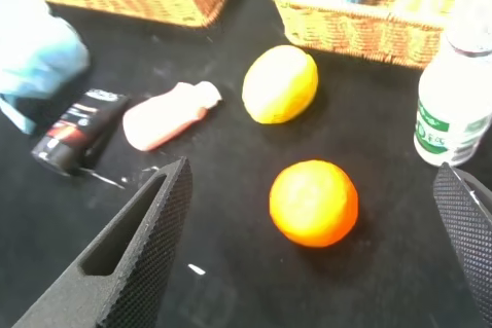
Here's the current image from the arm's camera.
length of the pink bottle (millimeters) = 121
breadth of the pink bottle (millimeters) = 49
